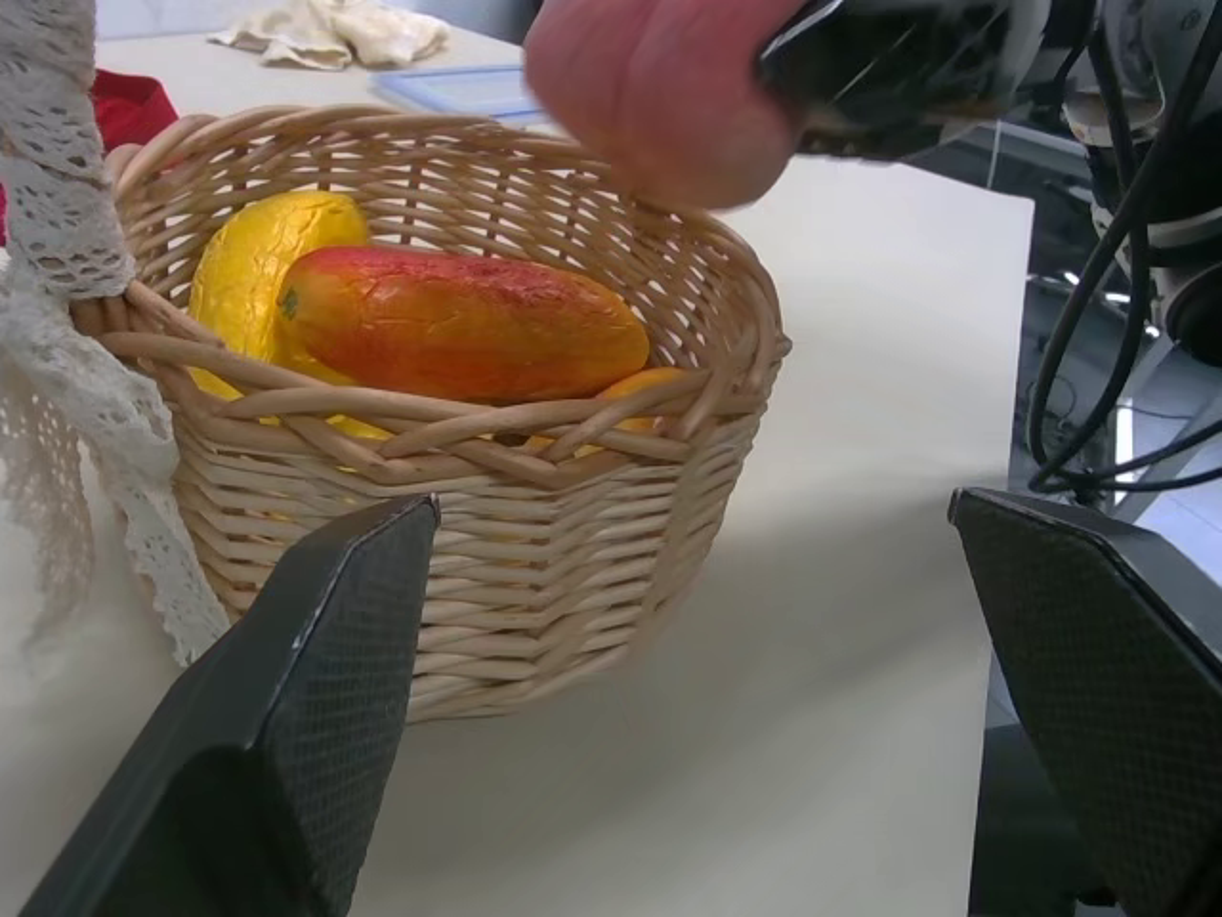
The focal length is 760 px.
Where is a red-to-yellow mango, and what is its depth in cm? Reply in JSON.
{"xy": [422, 323], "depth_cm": 20.7}
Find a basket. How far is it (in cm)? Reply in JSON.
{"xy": [569, 553], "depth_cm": 17.0}
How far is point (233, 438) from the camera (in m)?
0.141
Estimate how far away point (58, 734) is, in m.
0.188
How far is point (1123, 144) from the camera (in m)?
0.240
